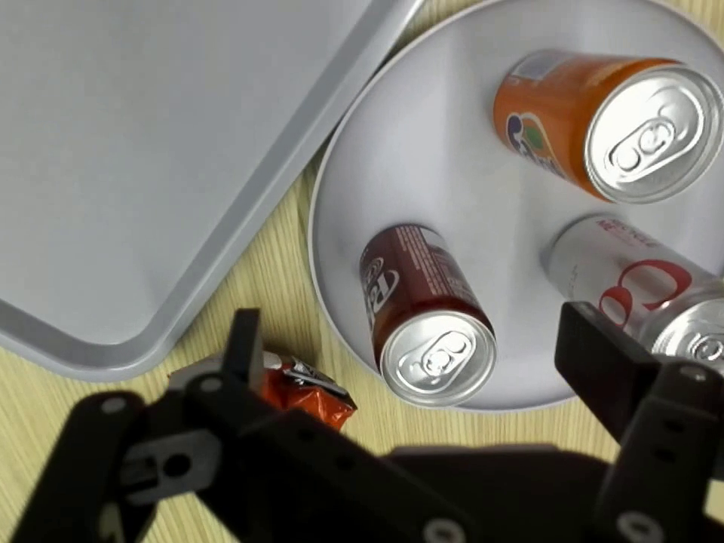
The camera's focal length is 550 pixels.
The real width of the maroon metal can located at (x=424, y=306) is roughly 5.4 cm.
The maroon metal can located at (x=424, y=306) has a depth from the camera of 24.5 cm.
